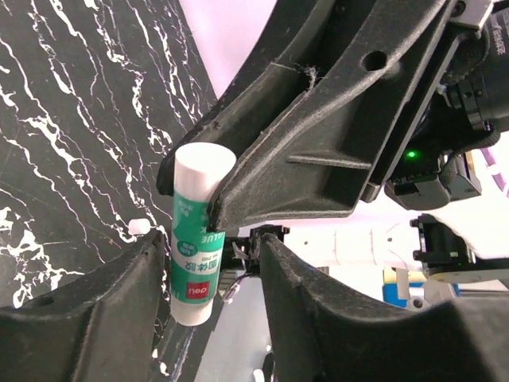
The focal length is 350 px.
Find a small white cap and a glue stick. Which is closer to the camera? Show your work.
Small white cap: at (138, 224), depth: about 46.8 cm
Glue stick: at (203, 159), depth: about 11.0 cm
Comparison: 11.0 < 46.8
Answer: glue stick
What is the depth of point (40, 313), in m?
0.062
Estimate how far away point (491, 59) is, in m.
0.171
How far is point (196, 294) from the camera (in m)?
0.139
